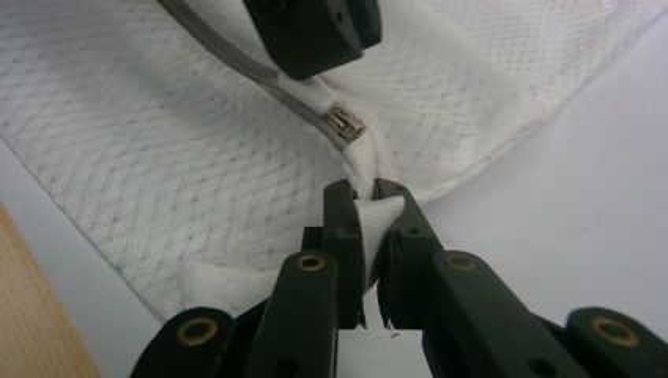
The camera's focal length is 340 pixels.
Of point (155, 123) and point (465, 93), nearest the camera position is point (155, 123).
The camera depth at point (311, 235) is 9 cm.
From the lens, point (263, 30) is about 9 cm away.
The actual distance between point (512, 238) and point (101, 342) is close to 16 cm.
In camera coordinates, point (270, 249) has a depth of 11 cm.
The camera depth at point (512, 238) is 15 cm.
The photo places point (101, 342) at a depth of 11 cm.
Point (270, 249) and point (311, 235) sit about 3 cm from each other.
